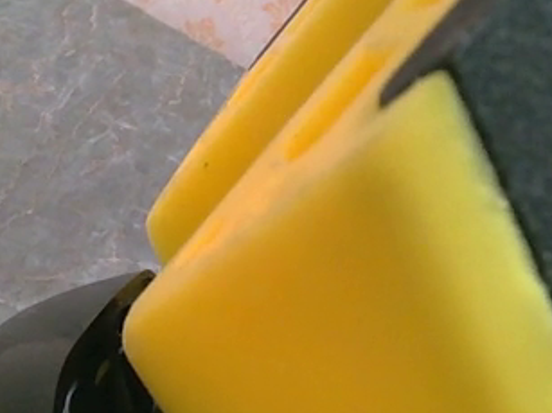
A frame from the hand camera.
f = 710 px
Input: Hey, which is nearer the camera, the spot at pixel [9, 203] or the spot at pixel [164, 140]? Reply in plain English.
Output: The spot at pixel [9, 203], I think.
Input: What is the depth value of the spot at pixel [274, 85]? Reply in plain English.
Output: 9.8 cm, roughly.
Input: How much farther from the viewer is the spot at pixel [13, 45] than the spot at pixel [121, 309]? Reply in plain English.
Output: About 40.6 cm further away.
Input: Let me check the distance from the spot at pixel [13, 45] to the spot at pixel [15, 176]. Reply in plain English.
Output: My estimate is 14.8 cm.
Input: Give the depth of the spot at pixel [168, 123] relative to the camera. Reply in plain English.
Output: 48.6 cm, roughly.
